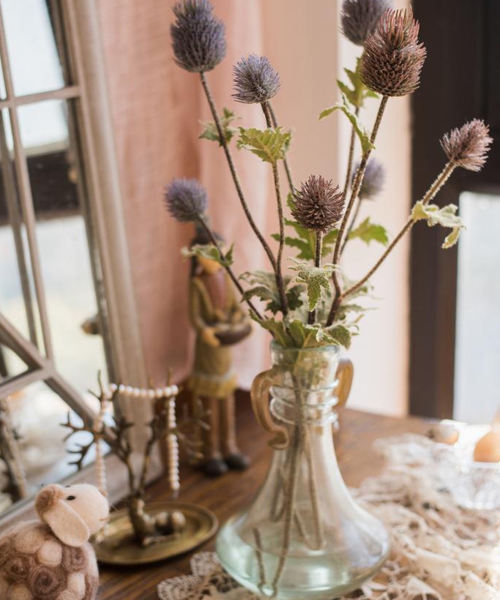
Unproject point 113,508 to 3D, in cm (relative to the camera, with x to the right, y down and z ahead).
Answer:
(-15, 23, 93)

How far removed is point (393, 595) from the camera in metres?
0.88

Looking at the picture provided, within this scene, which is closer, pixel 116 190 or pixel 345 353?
pixel 116 190

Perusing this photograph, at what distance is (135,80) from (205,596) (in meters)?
0.74

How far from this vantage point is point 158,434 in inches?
38.3

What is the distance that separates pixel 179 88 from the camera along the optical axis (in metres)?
1.29

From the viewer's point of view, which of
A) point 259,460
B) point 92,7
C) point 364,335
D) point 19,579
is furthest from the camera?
point 364,335

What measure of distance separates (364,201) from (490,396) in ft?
1.62

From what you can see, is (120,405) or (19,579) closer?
(19,579)

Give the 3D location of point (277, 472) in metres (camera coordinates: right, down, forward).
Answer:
(0.03, 0.18, 0.89)

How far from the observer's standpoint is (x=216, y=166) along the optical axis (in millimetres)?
1284

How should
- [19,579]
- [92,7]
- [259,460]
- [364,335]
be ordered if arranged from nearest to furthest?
[19,579], [92,7], [259,460], [364,335]

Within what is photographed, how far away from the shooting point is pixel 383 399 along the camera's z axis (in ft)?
5.03

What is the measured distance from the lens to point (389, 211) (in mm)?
1387

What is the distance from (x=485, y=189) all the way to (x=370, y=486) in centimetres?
58

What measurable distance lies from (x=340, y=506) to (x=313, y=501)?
0.03 metres

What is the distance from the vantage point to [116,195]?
1.05m

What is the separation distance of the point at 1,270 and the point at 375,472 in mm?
554

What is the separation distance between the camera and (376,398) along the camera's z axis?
1.51 meters

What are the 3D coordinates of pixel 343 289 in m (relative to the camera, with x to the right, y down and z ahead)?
(0.10, -0.01, 0.84)

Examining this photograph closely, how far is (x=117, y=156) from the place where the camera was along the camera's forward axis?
47.9 inches

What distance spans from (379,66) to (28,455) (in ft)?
2.06

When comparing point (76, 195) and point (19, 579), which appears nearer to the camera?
point (19, 579)
